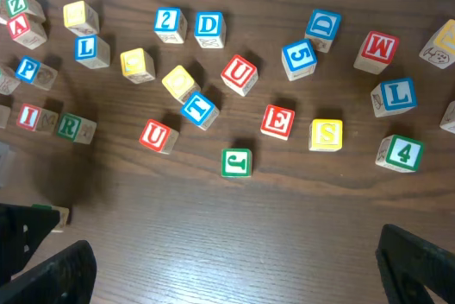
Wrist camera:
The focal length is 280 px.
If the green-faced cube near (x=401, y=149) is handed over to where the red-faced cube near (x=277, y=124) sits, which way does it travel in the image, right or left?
left

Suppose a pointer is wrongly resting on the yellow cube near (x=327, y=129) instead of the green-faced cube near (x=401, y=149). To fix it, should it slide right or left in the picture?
right

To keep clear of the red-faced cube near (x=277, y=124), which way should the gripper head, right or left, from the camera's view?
left

